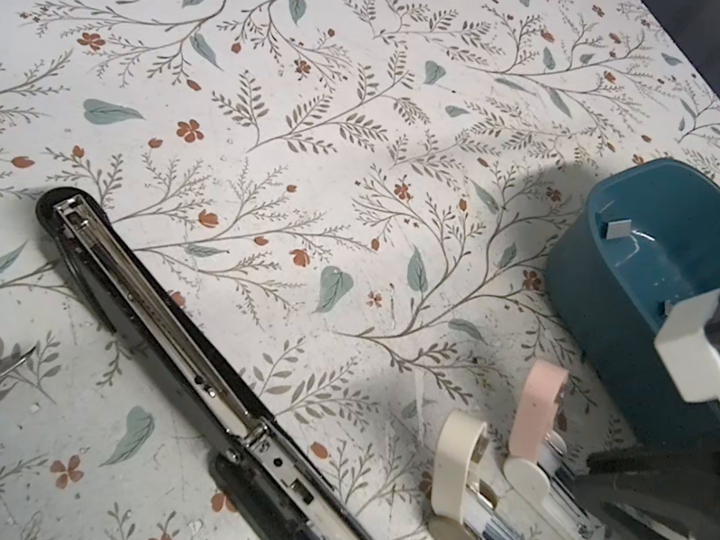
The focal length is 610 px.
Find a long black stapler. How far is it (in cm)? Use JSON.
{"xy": [248, 448], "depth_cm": 26.1}
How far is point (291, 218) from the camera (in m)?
0.37
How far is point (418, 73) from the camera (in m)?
0.49
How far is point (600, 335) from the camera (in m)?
0.38
